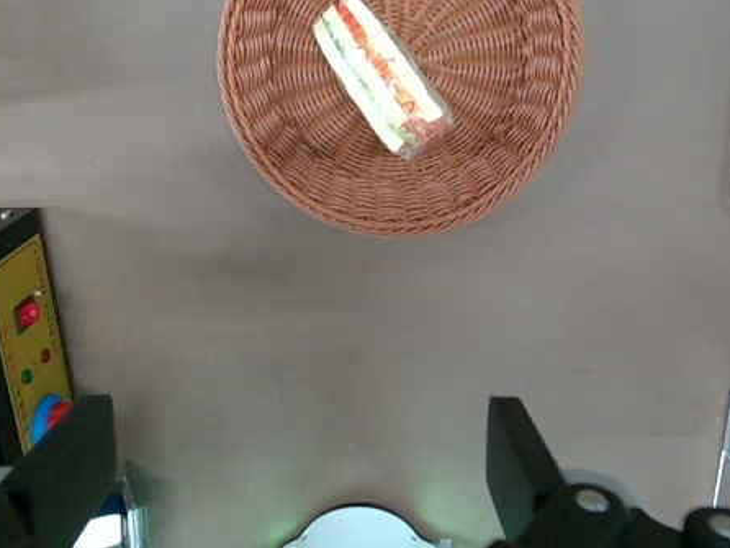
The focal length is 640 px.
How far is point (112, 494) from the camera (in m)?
0.680
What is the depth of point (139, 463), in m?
0.712
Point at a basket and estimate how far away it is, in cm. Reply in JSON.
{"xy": [267, 115], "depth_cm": 55.5}
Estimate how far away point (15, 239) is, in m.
0.568
